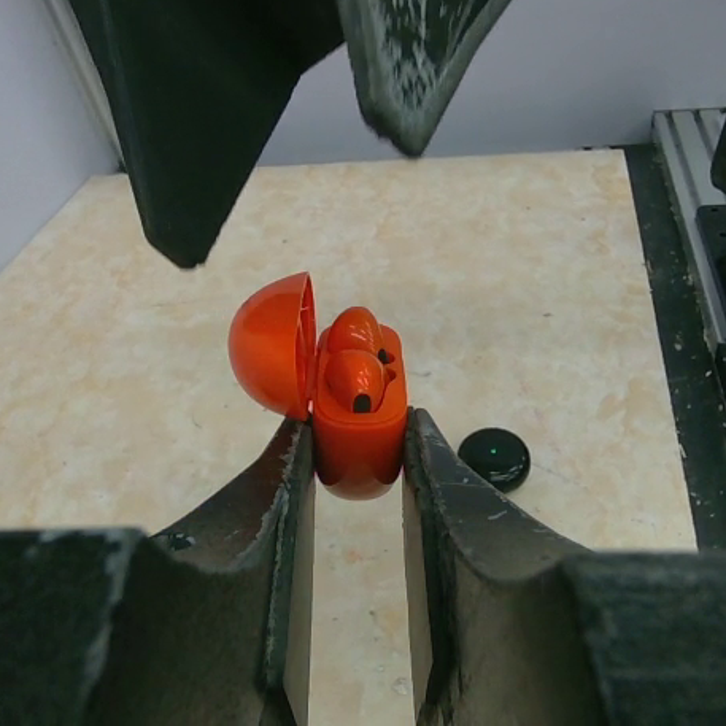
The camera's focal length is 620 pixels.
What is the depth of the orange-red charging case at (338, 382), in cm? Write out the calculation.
Real size ≈ 4.7 cm
Endpoints: (261, 290), (401, 458)
Size in pixels = √((401 - 261)² + (458 - 290)²) = 219 px
Depth = focal length · real size / size in pixels = 620 · 4.7 / 219 = 13.3 cm
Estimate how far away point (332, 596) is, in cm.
38.1
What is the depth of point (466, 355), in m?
0.51
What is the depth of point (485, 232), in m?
0.63
